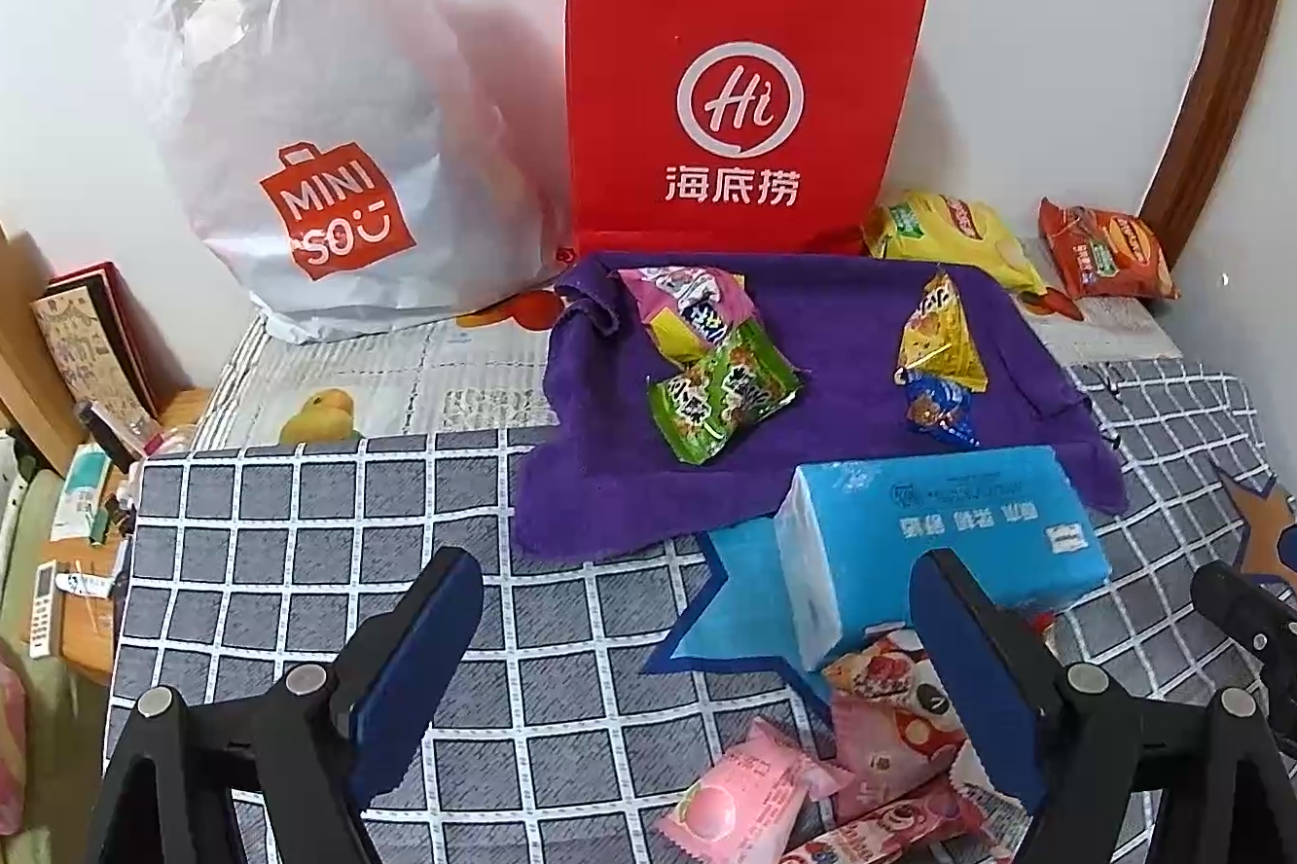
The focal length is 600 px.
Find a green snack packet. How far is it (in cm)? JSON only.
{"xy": [741, 381], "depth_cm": 31.7}
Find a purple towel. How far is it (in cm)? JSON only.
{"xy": [606, 487], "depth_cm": 27.7}
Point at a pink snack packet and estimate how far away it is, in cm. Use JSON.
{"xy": [736, 816], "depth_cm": 19.1}
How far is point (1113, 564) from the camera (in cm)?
30.1
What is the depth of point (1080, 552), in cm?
24.4
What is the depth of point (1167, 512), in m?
0.322
